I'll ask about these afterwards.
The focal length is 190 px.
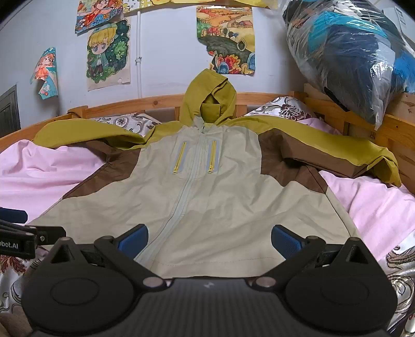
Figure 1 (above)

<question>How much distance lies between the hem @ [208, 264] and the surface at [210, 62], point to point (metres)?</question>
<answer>0.829</answer>
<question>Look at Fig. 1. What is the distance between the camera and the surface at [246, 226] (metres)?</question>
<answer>0.282</answer>
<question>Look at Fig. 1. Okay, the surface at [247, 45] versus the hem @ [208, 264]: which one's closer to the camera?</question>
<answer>hem @ [208, 264]</answer>
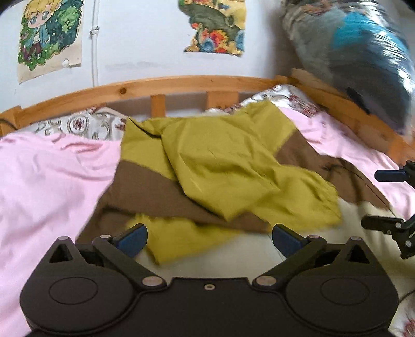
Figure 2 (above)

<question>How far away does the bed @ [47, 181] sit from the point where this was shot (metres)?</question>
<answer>0.252</answer>
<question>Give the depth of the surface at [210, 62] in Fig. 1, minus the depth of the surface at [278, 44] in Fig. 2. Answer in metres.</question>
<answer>0.105</answer>
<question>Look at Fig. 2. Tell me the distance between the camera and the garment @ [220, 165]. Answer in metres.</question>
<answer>0.343</answer>
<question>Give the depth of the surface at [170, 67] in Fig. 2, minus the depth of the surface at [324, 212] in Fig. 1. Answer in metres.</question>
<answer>0.304</answer>
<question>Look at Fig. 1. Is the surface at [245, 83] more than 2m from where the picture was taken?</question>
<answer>Nope.</answer>
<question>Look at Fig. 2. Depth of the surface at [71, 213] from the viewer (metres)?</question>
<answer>0.270</answer>
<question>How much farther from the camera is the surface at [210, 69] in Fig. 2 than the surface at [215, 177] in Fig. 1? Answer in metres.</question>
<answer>0.162</answer>
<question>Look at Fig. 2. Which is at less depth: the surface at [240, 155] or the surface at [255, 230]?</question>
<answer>surface at [255, 230]</answer>
